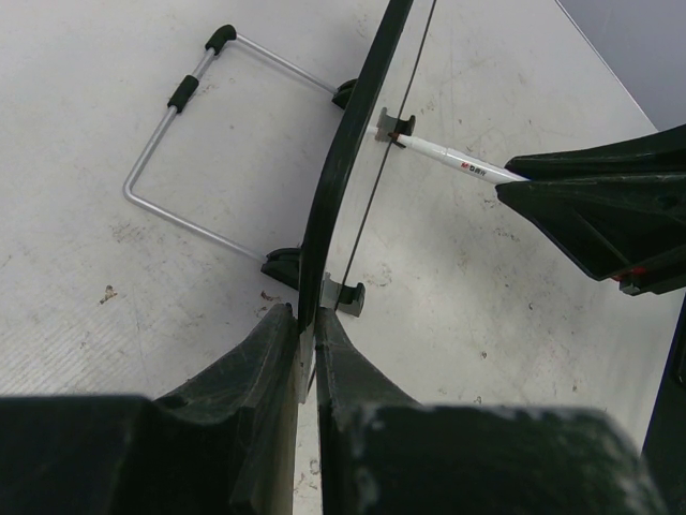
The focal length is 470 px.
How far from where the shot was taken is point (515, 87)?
0.513 m

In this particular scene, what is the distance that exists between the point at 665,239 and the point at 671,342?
351 millimetres

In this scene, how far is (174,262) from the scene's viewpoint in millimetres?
276

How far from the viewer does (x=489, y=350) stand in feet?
1.263

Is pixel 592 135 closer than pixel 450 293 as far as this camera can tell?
No

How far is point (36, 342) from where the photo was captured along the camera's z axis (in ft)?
0.754

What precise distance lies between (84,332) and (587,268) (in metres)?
0.288

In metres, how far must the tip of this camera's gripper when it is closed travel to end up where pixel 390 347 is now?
0.200

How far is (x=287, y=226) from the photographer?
0.323 metres

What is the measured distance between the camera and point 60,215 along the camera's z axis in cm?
25.2

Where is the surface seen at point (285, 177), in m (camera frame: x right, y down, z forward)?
(-0.042, -0.057, 0.334)

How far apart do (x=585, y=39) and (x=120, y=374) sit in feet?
2.248

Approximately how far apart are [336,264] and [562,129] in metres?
0.356

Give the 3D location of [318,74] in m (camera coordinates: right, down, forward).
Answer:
(-0.020, -0.149, 0.378)

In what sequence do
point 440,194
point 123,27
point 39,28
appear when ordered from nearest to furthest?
point 39,28 < point 123,27 < point 440,194

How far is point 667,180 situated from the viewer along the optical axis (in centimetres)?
23.5

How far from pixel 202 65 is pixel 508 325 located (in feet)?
1.051

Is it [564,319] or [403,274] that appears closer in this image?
[403,274]

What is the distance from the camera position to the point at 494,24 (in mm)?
531

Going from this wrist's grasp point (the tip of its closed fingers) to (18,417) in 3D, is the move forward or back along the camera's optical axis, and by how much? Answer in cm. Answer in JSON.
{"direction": "back", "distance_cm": 11.7}

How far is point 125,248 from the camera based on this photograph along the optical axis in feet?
0.870

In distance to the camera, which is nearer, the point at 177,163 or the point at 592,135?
the point at 177,163

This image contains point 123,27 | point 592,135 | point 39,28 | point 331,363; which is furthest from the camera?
point 592,135

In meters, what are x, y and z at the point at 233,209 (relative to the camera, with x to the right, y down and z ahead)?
(-0.073, -0.032, 0.306)

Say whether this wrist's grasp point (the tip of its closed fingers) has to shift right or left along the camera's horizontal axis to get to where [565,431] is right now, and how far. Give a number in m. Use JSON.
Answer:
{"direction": "right", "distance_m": 0.028}

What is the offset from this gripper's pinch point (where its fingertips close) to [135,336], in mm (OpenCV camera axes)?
(-104, 25, 105)

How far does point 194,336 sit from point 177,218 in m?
0.074
